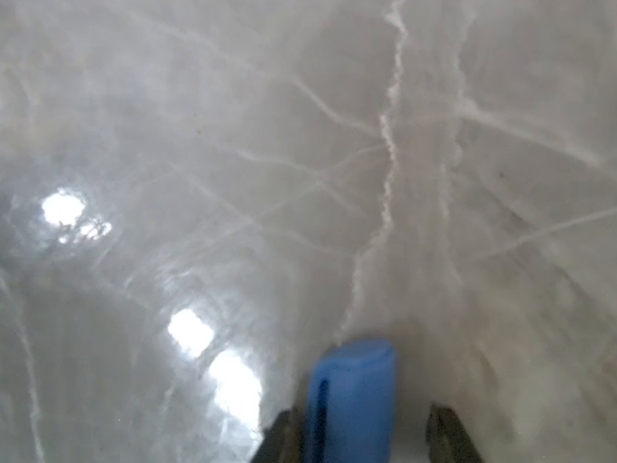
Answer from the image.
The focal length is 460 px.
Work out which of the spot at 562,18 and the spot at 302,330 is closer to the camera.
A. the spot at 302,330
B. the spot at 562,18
B. the spot at 562,18
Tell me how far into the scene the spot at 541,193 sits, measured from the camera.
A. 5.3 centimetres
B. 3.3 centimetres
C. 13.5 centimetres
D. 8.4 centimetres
D. 8.4 centimetres
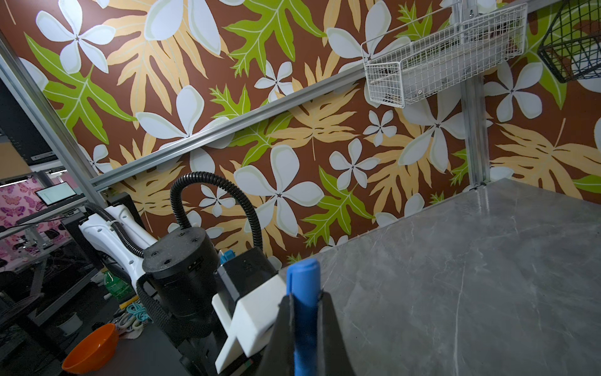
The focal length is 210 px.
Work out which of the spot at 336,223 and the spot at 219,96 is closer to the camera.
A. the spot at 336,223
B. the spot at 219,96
B. the spot at 219,96
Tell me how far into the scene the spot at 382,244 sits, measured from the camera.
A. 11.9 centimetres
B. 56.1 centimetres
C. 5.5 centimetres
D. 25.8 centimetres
B. 56.1 centimetres
